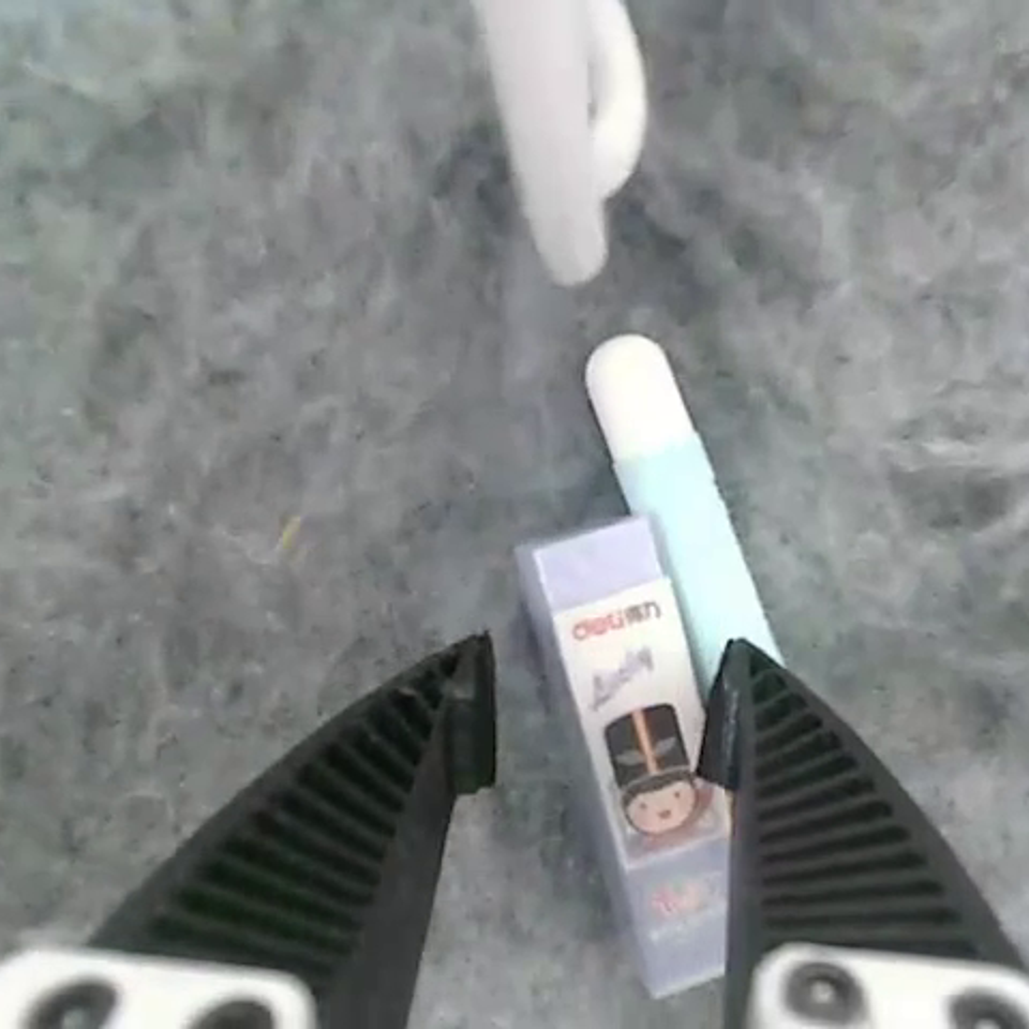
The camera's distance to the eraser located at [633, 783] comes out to 13 cm.
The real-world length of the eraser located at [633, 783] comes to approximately 6 cm.
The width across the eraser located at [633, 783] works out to 2 cm.
